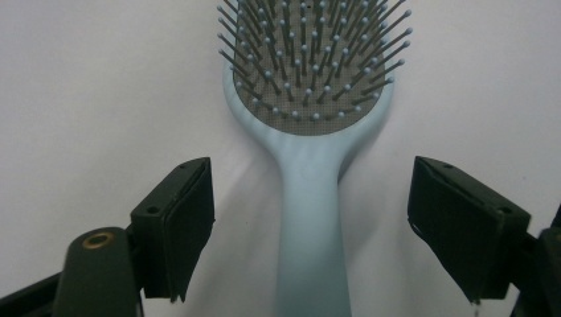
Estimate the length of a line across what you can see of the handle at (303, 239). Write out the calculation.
True size ~ 1.9 cm
Endpoints: (281, 239), (342, 239)
Size in the image = 342 - 281 = 61 px
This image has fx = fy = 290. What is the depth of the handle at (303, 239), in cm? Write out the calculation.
Depth = focal length * true size / size in the image = 290 * 1.9 / 61 = 9.0 cm
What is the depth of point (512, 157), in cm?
12.4
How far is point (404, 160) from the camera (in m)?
0.125
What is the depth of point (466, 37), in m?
0.139
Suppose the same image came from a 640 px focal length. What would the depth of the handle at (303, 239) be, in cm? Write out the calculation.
Depth = focal length * true size / size in the image = 640 * 1.9 / 61 = 19.9 cm
